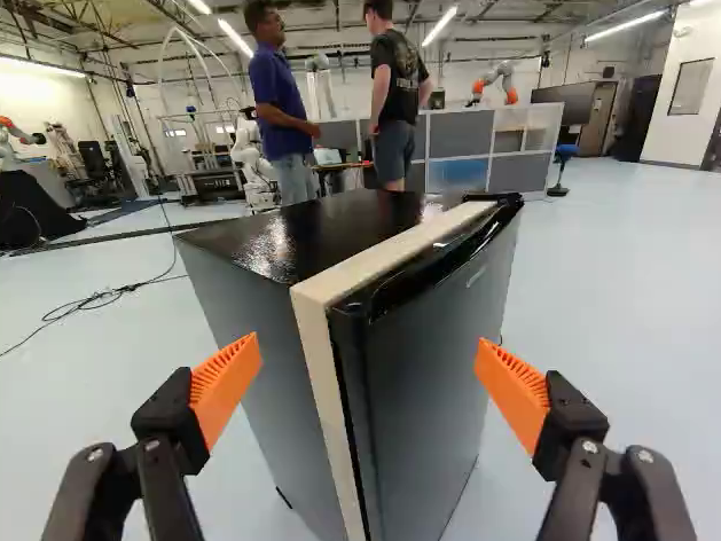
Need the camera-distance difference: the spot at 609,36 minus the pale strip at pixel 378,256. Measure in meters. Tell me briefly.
Approximately 5.76m.
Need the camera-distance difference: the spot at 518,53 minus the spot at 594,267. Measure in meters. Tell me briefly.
Approximately 5.01m.
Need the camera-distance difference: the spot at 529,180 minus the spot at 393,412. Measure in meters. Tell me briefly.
Approximately 3.59m.
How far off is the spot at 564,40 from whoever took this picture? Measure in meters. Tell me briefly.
Maybe 6.57m.
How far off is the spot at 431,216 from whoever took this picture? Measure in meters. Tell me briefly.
Close to 0.45m.
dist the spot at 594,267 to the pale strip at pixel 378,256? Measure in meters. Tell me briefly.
Around 2.36m, point to point.
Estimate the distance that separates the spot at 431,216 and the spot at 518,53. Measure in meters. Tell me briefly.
9.34m or so.
